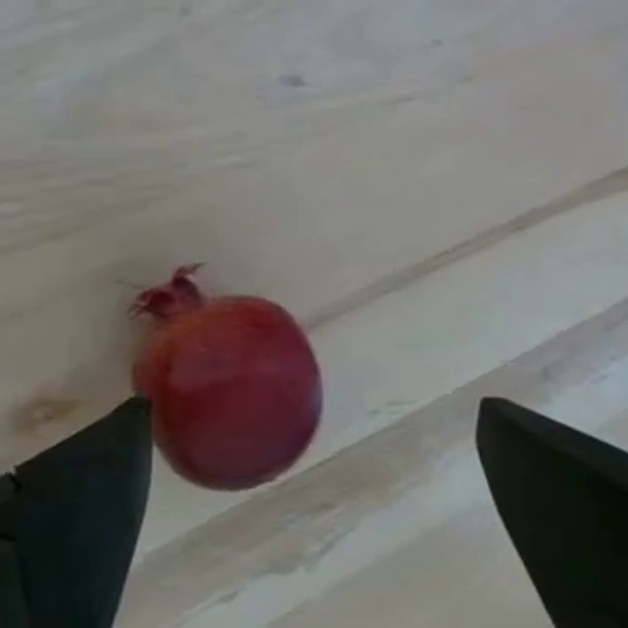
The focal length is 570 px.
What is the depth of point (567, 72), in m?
0.17
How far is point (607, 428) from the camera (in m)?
0.22
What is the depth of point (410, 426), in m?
0.19
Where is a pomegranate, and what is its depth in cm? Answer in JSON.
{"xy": [227, 367], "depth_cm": 12.3}
